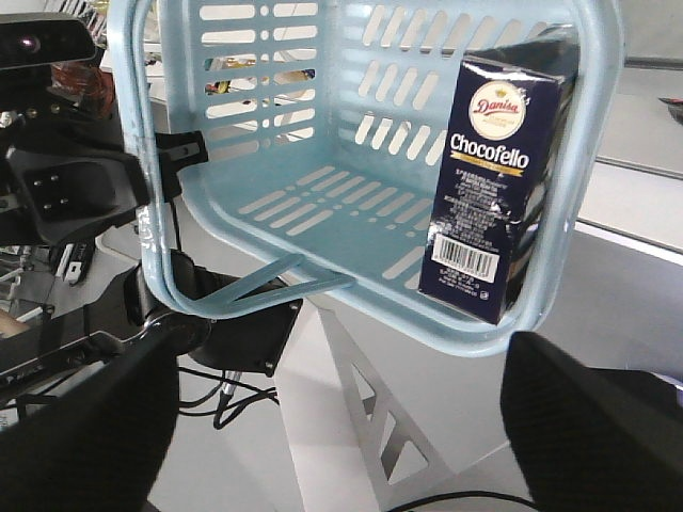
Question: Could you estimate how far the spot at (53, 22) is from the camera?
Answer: 28.6 centimetres

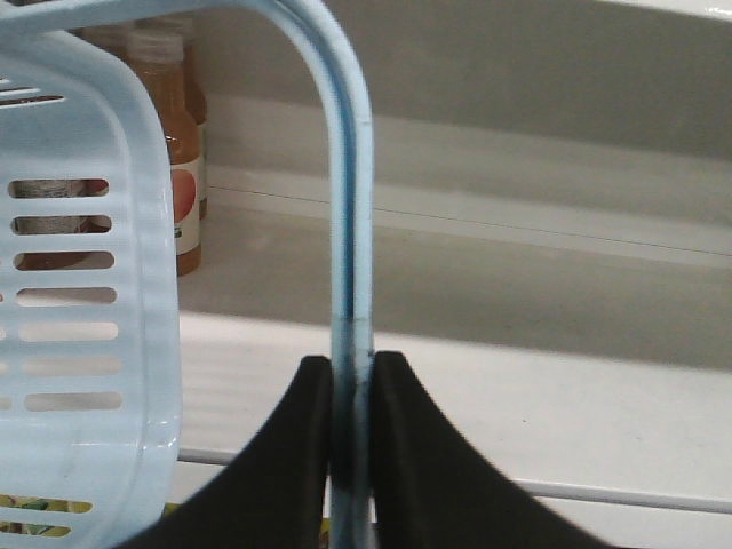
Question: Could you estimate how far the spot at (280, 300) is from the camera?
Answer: 46.9 centimetres

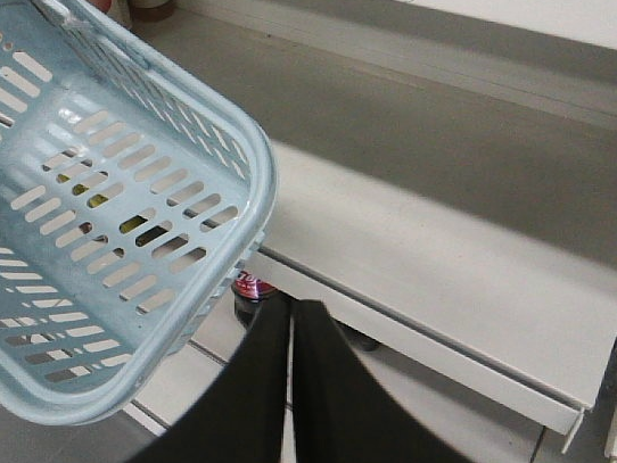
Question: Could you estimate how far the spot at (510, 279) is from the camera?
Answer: 49.1 centimetres

